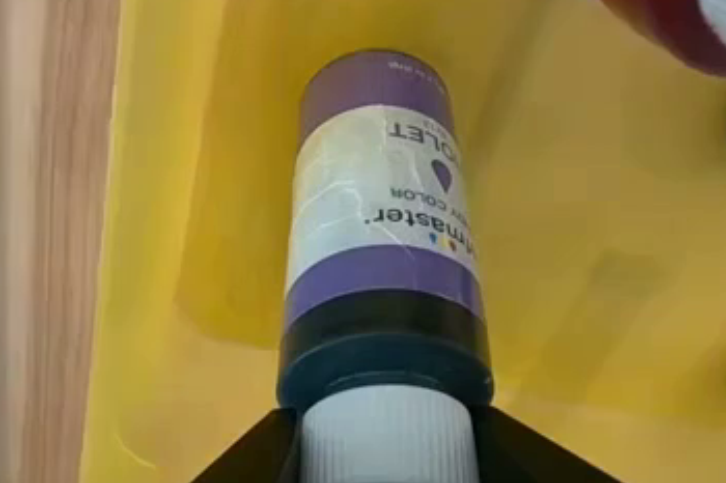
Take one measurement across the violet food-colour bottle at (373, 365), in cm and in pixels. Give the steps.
Real span ≈ 3.1 cm
Edge pixels: (281, 365), (488, 365)
Span in the image = 488 − 281 = 207 px
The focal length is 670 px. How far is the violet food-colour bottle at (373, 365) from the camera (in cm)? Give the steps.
Distance from the camera = focal length × real span ÷ span in the image = 670 × 3.1 ÷ 207 = 10.0 cm
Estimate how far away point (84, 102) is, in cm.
16.1
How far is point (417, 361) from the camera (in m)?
0.099
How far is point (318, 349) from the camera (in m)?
0.100
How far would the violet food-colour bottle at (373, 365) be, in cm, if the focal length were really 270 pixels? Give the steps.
Distance from the camera = focal length × real span ÷ span in the image = 270 × 3.1 ÷ 207 = 4.0 cm
